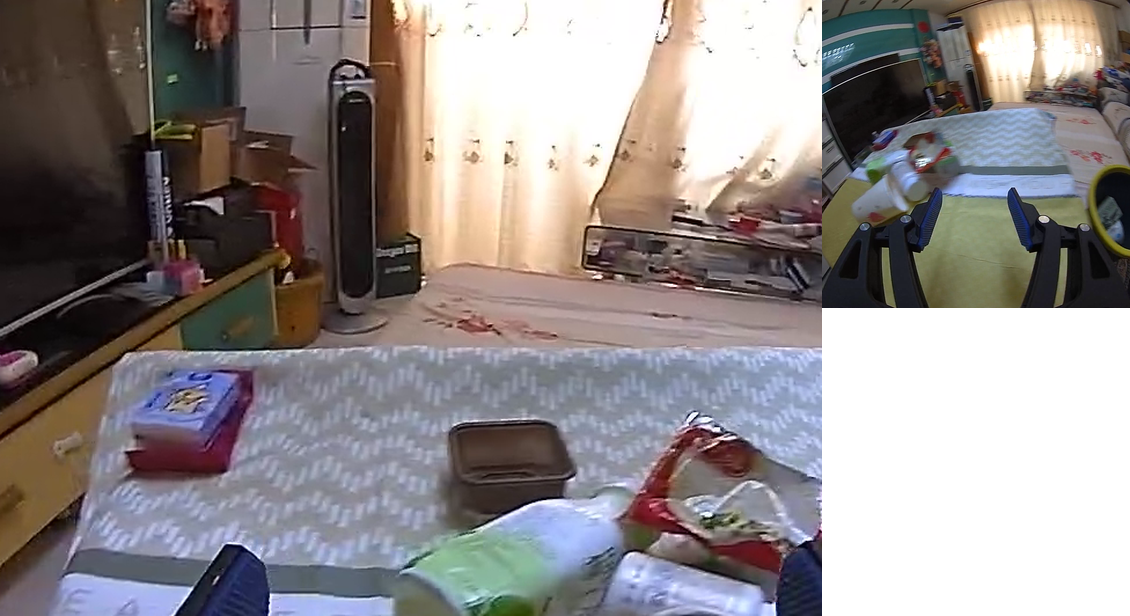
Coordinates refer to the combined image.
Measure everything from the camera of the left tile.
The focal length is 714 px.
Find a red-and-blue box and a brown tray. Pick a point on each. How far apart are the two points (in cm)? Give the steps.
Red-and-blue box: at (190, 417), depth ≈ 42.9 cm
Brown tray: at (514, 463), depth ≈ 41.0 cm
Gap in the image plane ≈ 21.1 cm
Depth gap = 42.9 - 41.0 = 1.9 cm
Distance = sqrt(gap in the image plane^2 + depth gap^2) = sqrt(21.1^2 + 1.9^2) = 21.2 cm
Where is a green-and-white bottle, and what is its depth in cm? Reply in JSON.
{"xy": [507, 592], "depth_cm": 27.3}
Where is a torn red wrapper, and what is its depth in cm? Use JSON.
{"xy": [717, 498], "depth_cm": 33.0}
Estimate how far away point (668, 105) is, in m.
2.740
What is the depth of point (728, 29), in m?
2.556
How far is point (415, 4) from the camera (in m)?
2.688
